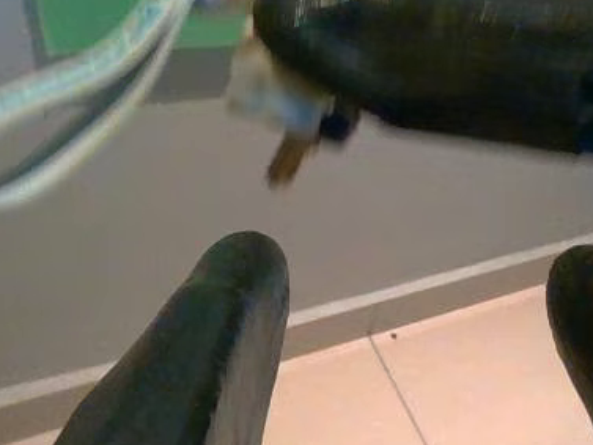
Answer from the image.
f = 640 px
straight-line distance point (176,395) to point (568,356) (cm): 6
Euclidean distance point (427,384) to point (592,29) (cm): 89
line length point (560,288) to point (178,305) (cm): 6
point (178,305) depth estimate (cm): 8
